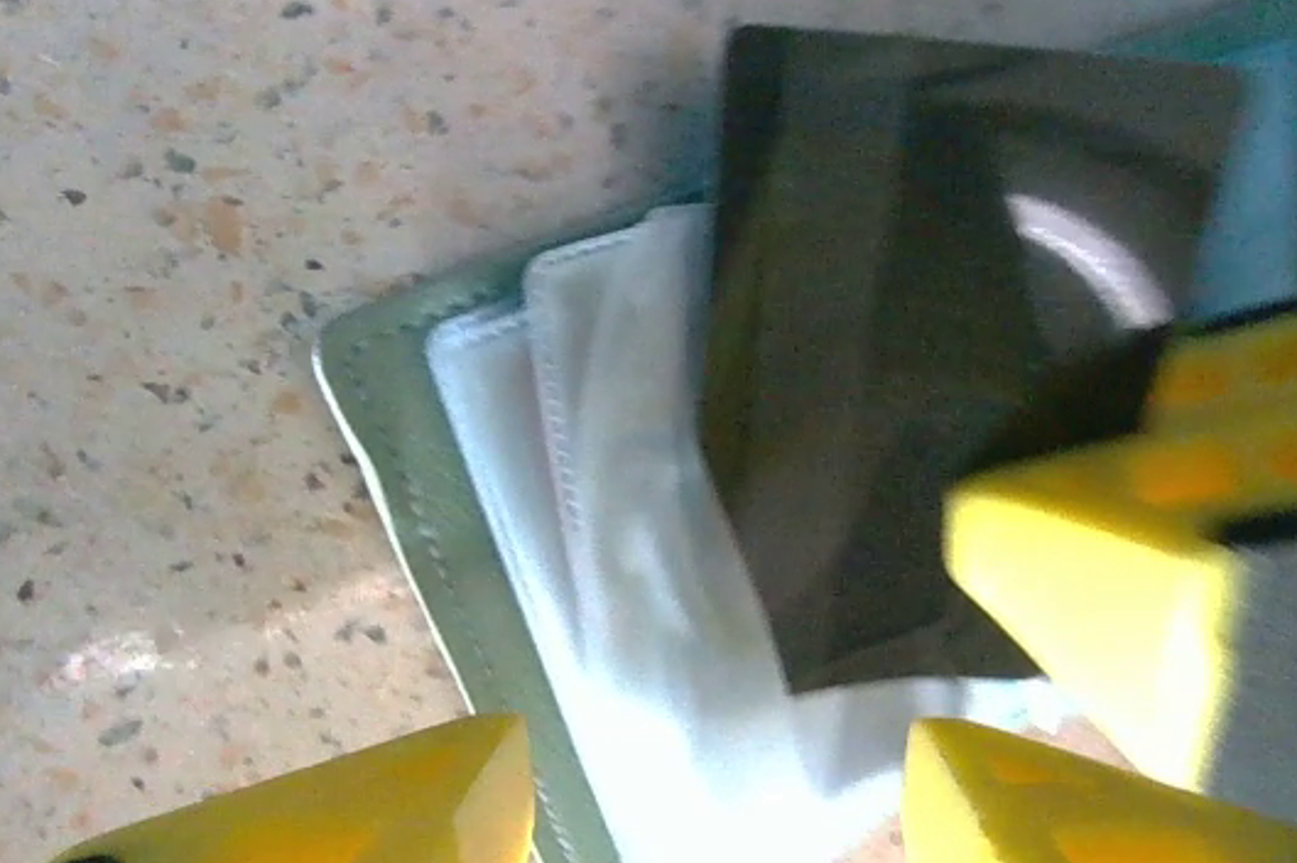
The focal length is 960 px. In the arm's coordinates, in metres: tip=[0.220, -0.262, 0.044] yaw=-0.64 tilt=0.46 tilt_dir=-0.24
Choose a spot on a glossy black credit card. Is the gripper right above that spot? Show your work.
Glossy black credit card: pixel (901, 317)
Spot straight below the gripper: (619, 623)
Gap right in the picture ≈ 0.030 m
Gap up in the picture ≈ 0.038 m
Picture right, in the arm's axes = (cos(yaw), sin(yaw)) = (cos(-0.64), sin(-0.64)) = (0.802, -0.597)
Picture up, in the arm's axes = (-sin(yaw), cos(yaw)) = (0.597, 0.802)
Move = gap right · picture right + gap up · picture up = 0.030 · (0.802, -0.597) + 0.038 · (0.597, 0.802) = (0.047, 0.013) m
Target = tip + move = (0.220, -0.262) + (0.047, 0.013) = (0.267, -0.249) m
Distance to move = √(0.047² + 0.013²) = 0.049 m
Lined up (within 0.02 m)? 0.049 ≥ 0.02, so no
